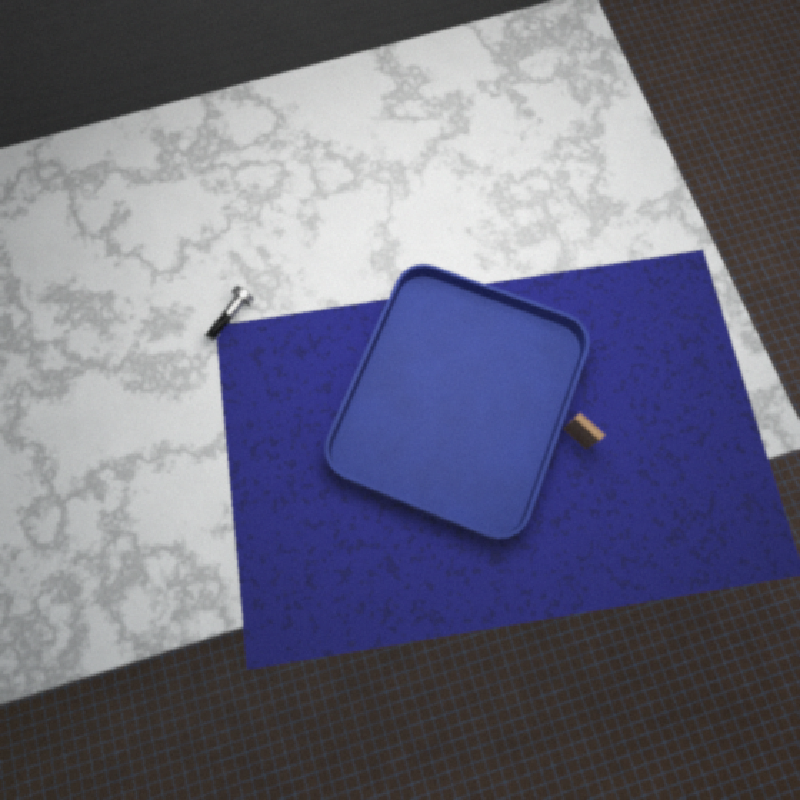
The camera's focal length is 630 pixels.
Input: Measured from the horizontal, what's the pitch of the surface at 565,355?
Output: 0 deg
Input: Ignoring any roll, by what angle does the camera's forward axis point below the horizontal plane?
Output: 76 deg
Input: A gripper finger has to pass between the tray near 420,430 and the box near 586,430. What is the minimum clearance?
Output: 7 mm
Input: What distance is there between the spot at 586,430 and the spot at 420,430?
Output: 196 mm
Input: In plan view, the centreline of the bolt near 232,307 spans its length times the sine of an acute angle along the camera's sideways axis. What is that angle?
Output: 38 deg
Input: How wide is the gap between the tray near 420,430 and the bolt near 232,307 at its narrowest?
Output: 162 mm
